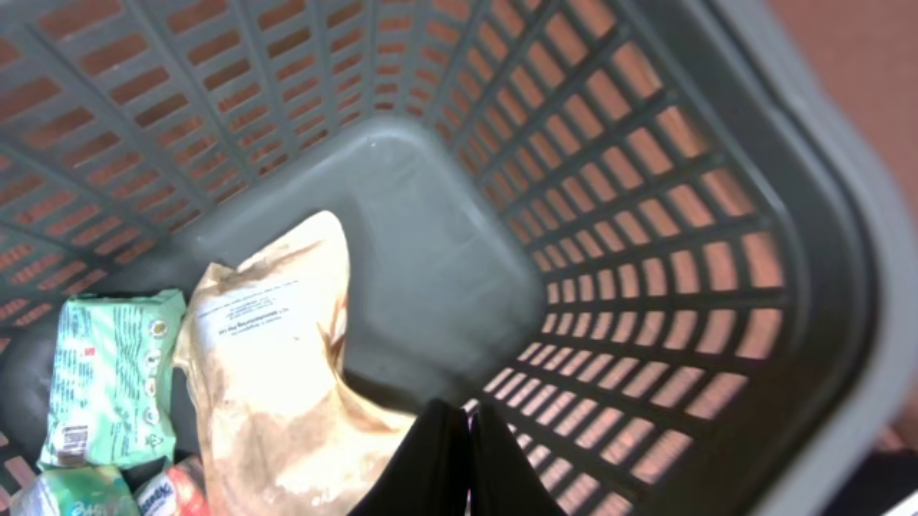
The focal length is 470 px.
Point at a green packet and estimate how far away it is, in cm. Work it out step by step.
Location: (109, 424)
Endpoints: (106, 464), (117, 299)
Size in the image = sqrt((117 - 106)^2 + (464 - 299)^2) = 165 px
Real size ≈ 10.8 cm
Distance = focal length * real size / size in the image = 470 * 10.8 / 165 = 30.8 cm
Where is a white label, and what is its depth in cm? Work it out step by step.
Location: (247, 316)
Endpoints: (197, 322), (300, 305)
Size in the image = sqrt((300 - 197)^2 + (322 - 305)^2) = 104 px
Real size ≈ 7.0 cm
Distance = focal length * real size / size in the image = 470 * 7.0 / 104 = 31.6 cm
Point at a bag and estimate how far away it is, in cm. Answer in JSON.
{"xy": [301, 442], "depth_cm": 31.9}
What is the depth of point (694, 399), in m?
0.201
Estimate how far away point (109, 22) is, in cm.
17.1
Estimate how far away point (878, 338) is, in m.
0.163
